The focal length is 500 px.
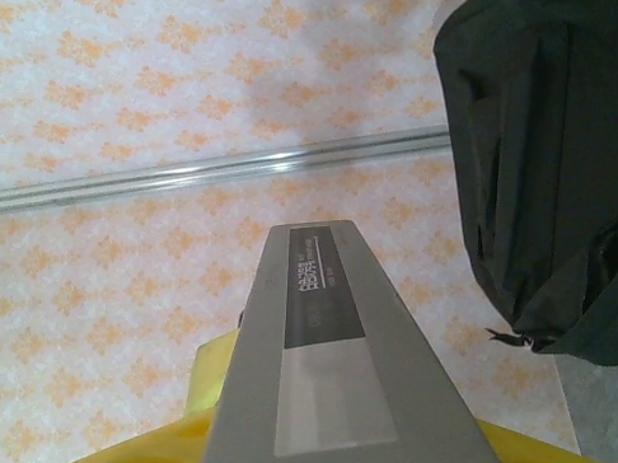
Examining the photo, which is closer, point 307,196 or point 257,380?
point 257,380

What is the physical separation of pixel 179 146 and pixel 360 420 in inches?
31.83

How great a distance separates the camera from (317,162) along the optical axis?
0.853m

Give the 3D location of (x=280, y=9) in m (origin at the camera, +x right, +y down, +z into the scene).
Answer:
(-0.033, -0.258, 0.585)

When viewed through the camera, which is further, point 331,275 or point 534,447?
point 331,275

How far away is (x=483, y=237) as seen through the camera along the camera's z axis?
0.461 m

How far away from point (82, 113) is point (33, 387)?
0.426m

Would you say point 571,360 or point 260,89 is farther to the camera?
point 260,89

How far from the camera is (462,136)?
51.3 cm

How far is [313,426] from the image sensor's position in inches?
2.49

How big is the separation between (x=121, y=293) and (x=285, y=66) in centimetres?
44.8

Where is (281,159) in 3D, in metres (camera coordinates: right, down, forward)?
(-0.045, -0.122, 0.855)

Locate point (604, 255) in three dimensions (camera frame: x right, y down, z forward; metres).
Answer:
(0.157, 0.012, 0.254)

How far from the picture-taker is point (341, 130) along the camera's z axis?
82.3cm

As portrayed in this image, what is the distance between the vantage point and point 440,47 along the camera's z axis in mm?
538

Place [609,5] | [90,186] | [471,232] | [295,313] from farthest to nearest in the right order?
1. [90,186]
2. [471,232]
3. [609,5]
4. [295,313]

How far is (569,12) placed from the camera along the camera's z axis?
0.331 meters

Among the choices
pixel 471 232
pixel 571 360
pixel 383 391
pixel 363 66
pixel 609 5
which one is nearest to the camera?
pixel 383 391

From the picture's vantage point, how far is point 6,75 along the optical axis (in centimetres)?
64.5

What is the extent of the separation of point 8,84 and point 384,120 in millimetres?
529

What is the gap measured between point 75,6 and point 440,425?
628mm

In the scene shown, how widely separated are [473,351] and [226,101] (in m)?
0.517

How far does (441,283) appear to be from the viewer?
76.8 cm
